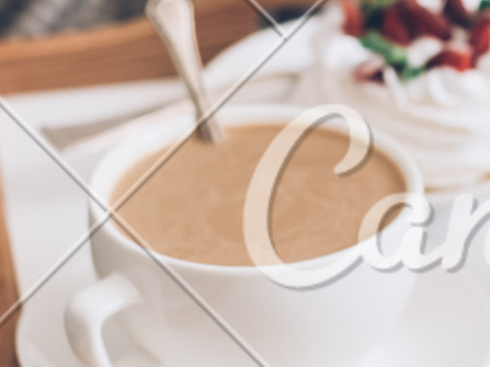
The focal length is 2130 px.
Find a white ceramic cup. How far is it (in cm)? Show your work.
Position in the image: (225, 299)
Edge pixels: (81, 288), (400, 310)
Size in the image = √((400 - 81)² + (310 - 288)²) = 320 px
Real size ≈ 9.7 cm
Distance from the camera = focal length · real size / size in the image = 2130 · 9.7 / 320 = 64.6 cm
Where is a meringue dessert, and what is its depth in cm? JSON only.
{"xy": [432, 78], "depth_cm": 79.7}
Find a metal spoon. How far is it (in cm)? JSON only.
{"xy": [185, 54], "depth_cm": 75.0}
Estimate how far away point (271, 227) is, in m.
0.66
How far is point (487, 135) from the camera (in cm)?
79.3
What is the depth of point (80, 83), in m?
0.88
